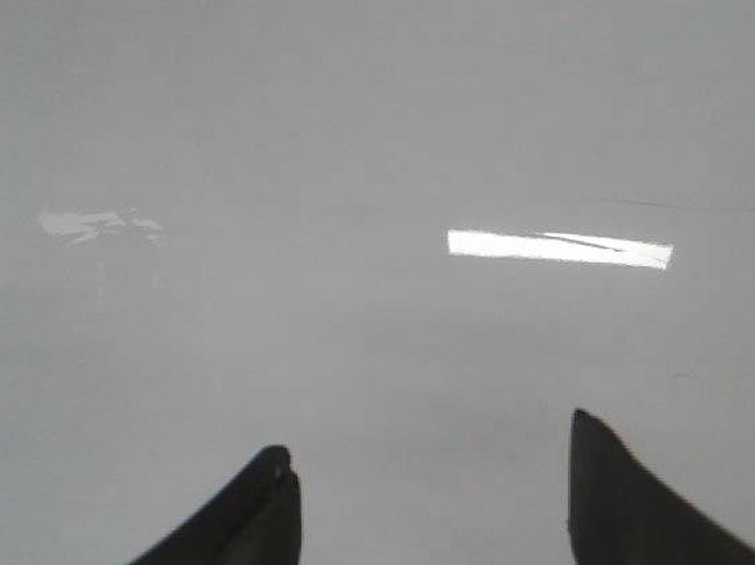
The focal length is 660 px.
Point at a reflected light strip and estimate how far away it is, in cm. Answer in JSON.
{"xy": [565, 248], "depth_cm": 39.0}
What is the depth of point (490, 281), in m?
0.396
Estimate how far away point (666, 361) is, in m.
0.385
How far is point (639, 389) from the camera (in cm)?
38.7
